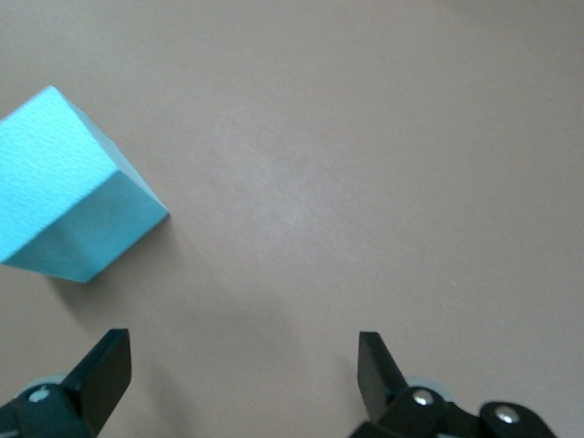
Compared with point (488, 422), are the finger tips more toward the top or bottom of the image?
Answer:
top
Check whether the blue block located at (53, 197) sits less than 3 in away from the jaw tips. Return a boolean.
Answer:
false
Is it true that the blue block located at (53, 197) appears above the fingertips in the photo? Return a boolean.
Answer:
true
